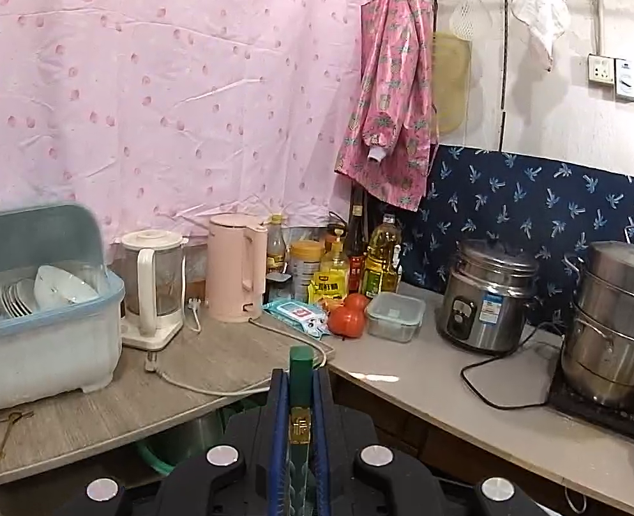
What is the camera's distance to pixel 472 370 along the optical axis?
880mm

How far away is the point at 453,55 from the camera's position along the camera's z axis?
123.1cm

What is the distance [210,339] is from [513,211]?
0.941 meters

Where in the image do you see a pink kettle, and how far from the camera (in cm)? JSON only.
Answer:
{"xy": [239, 272], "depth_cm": 91.6}

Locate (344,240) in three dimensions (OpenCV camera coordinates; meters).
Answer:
(0.083, -0.054, 1.189)

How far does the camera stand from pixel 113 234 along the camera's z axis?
2.564ft

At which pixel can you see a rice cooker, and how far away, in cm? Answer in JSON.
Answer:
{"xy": [488, 297], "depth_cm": 90.6}

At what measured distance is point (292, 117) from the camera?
3.783 ft

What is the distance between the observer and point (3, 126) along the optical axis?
556 mm

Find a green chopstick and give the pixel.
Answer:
(297, 476)

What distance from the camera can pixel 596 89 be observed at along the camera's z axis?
93.2cm

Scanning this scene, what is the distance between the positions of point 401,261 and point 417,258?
7.0cm

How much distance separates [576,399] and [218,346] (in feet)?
2.655

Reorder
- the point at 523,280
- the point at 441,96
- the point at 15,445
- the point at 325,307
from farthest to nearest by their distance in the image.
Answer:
1. the point at 441,96
2. the point at 325,307
3. the point at 523,280
4. the point at 15,445

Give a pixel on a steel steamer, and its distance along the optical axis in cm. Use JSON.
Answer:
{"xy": [625, 323], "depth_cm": 60.1}

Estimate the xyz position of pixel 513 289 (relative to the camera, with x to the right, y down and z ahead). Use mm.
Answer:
(490, 75, 895)

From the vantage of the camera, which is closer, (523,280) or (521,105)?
(523,280)

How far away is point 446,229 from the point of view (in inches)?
50.88

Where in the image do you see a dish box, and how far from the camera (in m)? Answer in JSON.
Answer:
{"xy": [12, 323], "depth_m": 0.436}

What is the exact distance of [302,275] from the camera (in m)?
1.132

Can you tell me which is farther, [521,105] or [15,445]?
[521,105]

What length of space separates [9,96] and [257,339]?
0.763 meters
